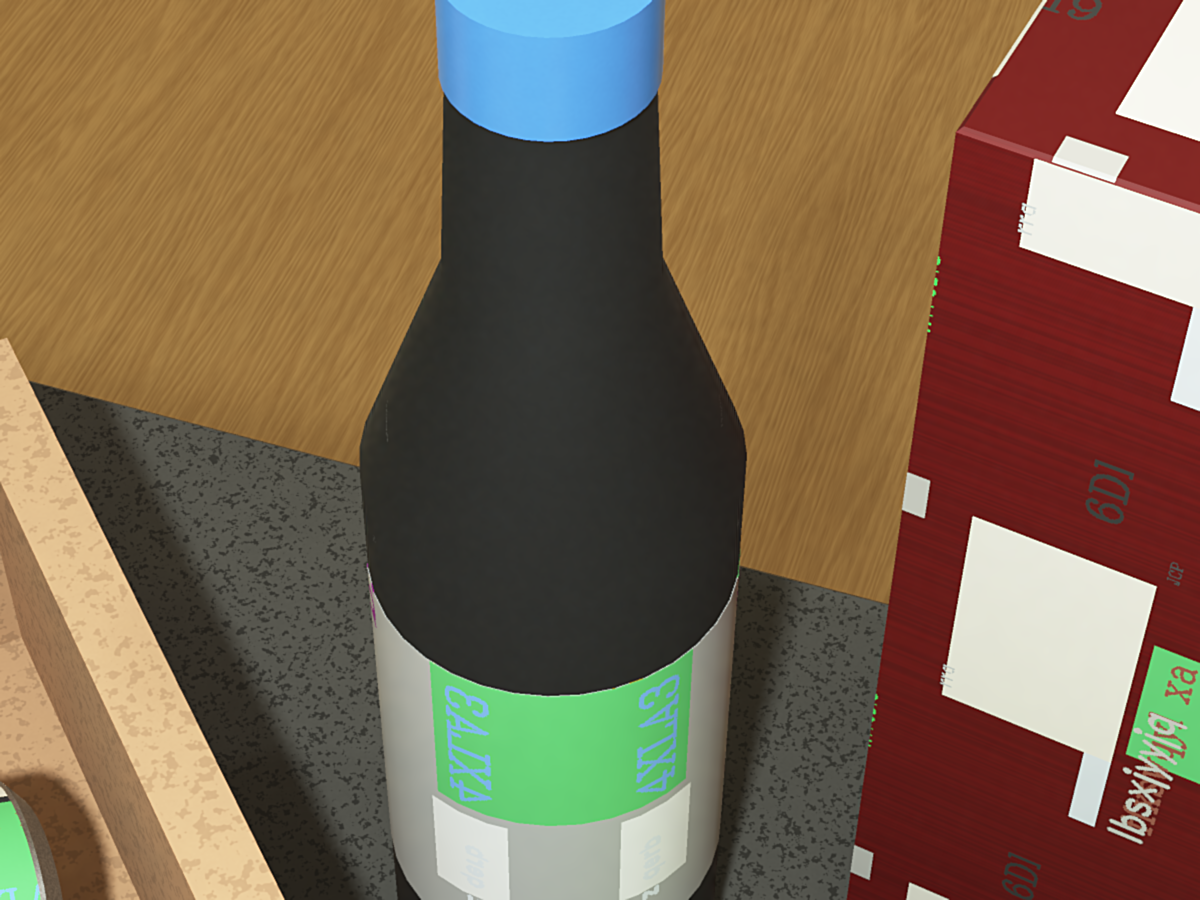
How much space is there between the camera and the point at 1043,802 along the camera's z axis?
462 millimetres

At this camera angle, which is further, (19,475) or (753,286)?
(753,286)

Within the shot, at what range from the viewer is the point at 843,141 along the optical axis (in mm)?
2076

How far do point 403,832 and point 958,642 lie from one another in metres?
0.102

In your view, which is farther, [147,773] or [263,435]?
[263,435]

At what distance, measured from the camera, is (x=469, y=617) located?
1.291 feet

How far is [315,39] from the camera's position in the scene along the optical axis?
2.156 meters

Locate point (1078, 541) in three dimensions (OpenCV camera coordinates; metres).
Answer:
(0.075, 0.014, 0.412)

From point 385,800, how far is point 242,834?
97 millimetres

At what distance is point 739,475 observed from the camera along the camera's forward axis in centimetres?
40.1

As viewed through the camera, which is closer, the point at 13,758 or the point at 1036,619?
the point at 1036,619

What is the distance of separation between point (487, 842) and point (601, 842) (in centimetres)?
1.9

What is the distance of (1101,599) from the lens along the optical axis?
0.419 m

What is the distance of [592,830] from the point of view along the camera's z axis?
1.416 feet

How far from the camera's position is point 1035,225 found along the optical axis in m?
0.372

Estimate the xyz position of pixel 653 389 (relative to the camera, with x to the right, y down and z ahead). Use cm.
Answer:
(0.8, -0.9, 37.7)

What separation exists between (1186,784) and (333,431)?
4.764ft
